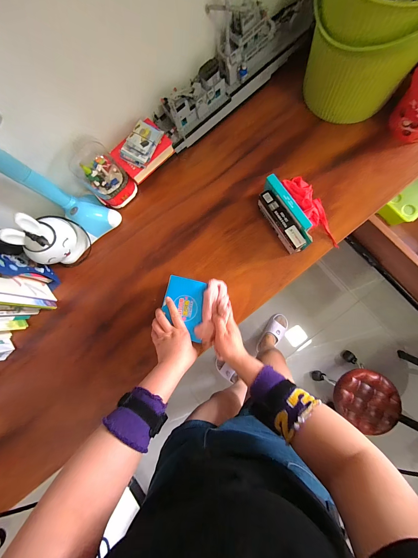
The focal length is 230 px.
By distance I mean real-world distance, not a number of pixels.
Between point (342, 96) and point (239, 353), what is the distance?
2.073ft

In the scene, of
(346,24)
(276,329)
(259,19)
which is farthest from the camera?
(276,329)

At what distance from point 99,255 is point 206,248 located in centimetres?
30.6

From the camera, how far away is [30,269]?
58.6 cm

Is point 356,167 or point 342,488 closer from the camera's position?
point 342,488

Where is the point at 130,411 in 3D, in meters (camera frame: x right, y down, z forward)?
(-0.120, 0.204, 0.351)

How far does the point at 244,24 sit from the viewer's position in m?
0.497

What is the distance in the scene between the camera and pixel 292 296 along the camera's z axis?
178.3 cm

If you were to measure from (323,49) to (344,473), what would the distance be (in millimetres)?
786

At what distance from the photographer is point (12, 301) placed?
20.76 inches

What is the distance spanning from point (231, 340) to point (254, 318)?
2.786 feet

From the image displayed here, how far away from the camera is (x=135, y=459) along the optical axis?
13.01 inches

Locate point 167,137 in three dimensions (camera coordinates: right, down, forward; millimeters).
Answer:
(-104, -353, 569)

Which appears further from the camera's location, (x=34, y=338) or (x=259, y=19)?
(x=34, y=338)

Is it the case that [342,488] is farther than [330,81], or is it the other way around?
[330,81]

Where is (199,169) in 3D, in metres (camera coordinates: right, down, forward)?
(-0.027, -0.309, 0.648)

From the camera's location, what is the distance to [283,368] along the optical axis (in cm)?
76.5

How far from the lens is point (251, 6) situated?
47.9 centimetres

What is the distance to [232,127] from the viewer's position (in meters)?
0.642

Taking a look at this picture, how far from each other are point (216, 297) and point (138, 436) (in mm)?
277

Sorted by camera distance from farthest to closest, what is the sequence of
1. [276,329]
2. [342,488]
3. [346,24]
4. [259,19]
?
[276,329] → [259,19] → [346,24] → [342,488]

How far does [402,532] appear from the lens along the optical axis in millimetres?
207

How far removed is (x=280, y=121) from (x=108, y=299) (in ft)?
2.240
